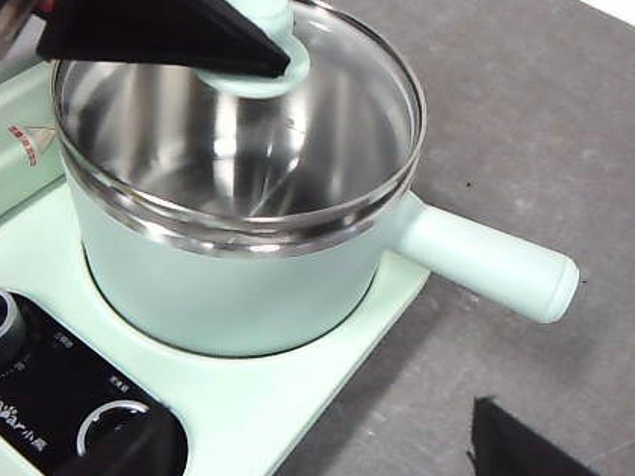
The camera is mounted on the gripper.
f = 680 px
Input: Who is nearer to the camera, the spot at [390, 201] or the spot at [620, 5]? Answer in a sentence.
Output: When the spot at [390, 201] and the spot at [620, 5] are compared by distance to the camera, the closer is the spot at [390, 201].
Input: Who is nearer to the camera, the spot at [610, 445] or the spot at [103, 366]? Answer in a sentence.
Output: When the spot at [610, 445] and the spot at [103, 366] are compared by distance to the camera, the closer is the spot at [103, 366].
Input: Who is nearer to the camera, the spot at [147, 43] or the spot at [567, 414]? Answer in a sentence.
Output: When the spot at [147, 43] and the spot at [567, 414] are compared by distance to the camera, the closer is the spot at [147, 43].
Input: Quick one: depth of the spot at [318, 466], in cm? Round it. Answer in a sentence.
Output: The distance from the camera to the spot at [318, 466] is 35 cm.
Input: Find the distance between the spot at [390, 201] and the spot at [103, 366]. Answer in cm. Round it. Answer in a sentence.
Output: As the crow flies, the spot at [390, 201] to the spot at [103, 366] is 15 cm.
Input: Determine the distance from the spot at [147, 43] to the spot at [567, 414]. Answer in cm. Round it. Answer in a sentence.
Output: The estimated distance from the spot at [567, 414] to the spot at [147, 43] is 30 cm.
Input: Now find how far the spot at [620, 5] is from the spot at [318, 466]. Answer in cm. Round it. Answer in a sentence.
Output: The spot at [318, 466] and the spot at [620, 5] sit about 53 cm from each other.
